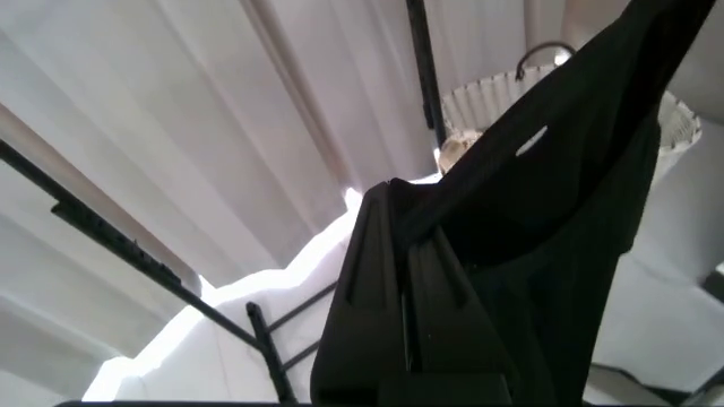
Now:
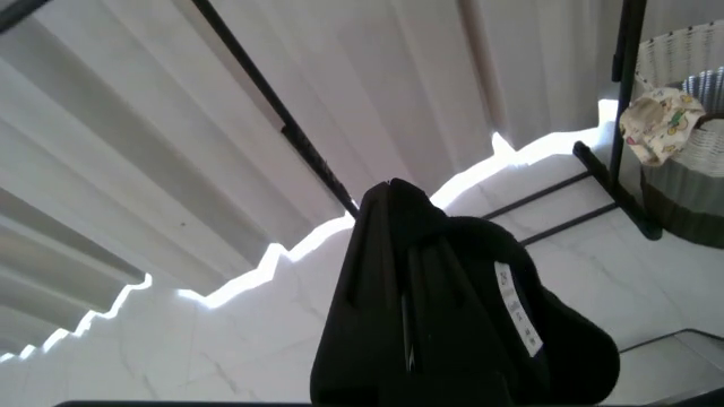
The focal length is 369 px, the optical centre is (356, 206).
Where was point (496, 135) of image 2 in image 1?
[349, 190]
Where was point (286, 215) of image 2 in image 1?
[120, 310]
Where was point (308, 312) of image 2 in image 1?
out of view
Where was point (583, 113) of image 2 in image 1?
[422, 160]
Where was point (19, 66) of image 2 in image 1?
out of view
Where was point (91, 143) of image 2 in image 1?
out of view
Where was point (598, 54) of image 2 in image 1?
[422, 109]
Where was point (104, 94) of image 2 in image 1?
out of view
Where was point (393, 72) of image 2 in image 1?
[221, 135]
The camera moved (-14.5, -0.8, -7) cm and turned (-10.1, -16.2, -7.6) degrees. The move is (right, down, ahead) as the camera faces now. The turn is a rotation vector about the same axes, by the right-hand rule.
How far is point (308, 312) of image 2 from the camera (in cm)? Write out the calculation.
In image 1: out of view, so can't triangulate
Estimated depth ≈ 138.6 cm
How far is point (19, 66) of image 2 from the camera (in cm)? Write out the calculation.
In image 1: out of view, so can't triangulate
Estimated depth ≈ 89.8 cm
